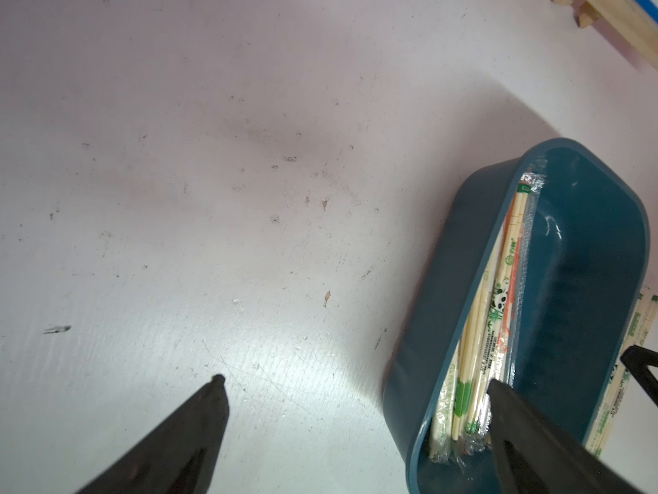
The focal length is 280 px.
point (265, 40) z distance from camera	6.6 inches
point (395, 198) z distance from camera	8.0 inches
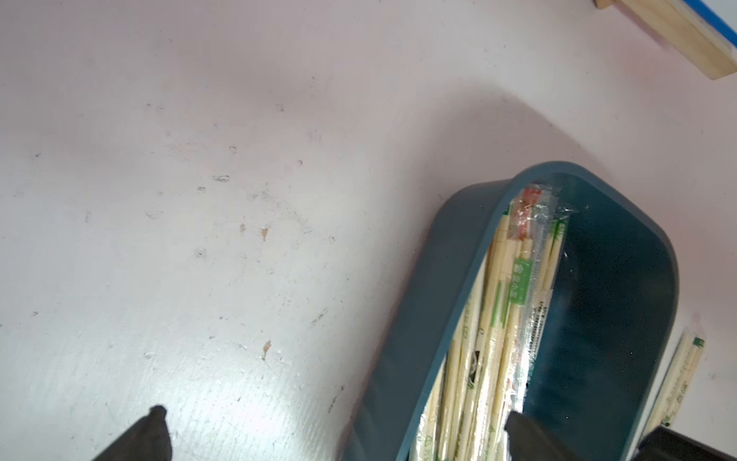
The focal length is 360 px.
point (683, 382) z distance from camera	14.8 inches
point (338, 361) z distance from camera	8.5 inches
